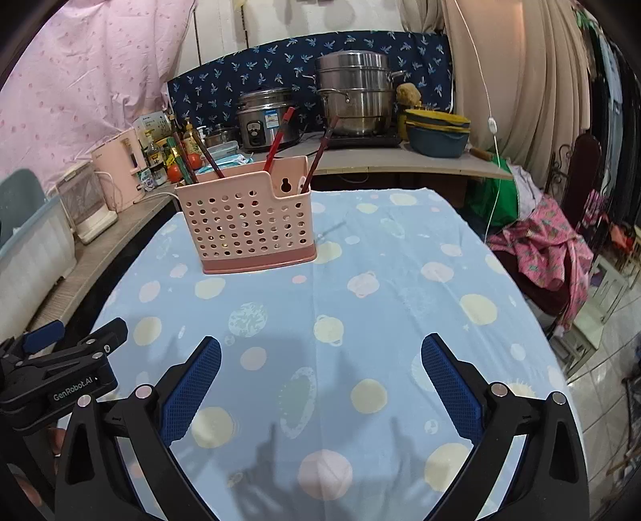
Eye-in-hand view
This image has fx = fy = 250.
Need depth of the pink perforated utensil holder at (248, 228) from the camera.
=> Approx. 12.8 in.
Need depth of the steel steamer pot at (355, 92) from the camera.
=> Approx. 26.1 in.
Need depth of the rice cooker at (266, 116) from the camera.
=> Approx. 31.4 in.
